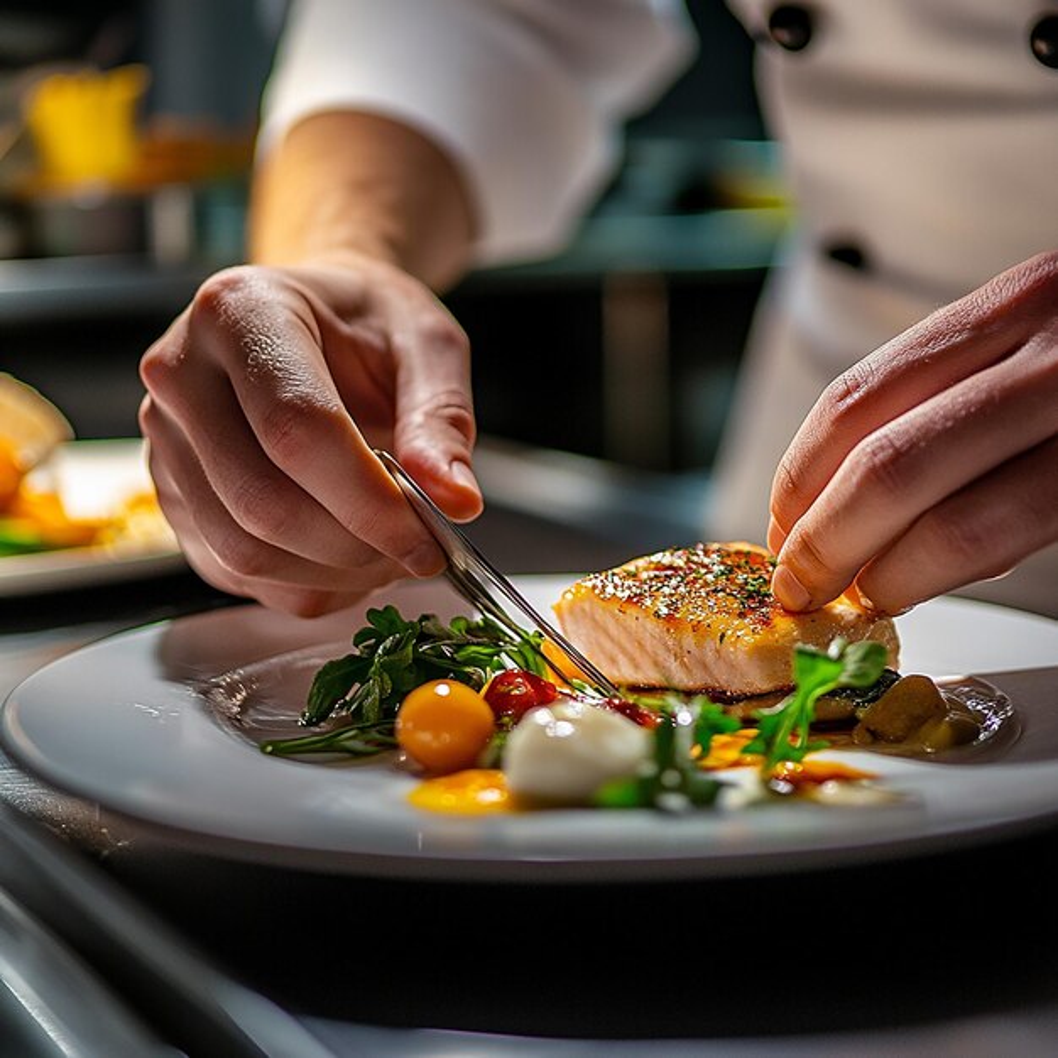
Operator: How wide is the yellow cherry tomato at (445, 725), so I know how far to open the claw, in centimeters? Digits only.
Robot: 2.5
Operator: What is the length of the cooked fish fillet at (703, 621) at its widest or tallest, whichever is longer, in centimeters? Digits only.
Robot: 10.3
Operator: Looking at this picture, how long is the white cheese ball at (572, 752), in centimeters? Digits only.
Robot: 3.6
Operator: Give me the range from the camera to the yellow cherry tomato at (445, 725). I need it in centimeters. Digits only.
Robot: 66.6
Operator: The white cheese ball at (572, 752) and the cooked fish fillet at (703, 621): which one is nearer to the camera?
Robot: white cheese ball
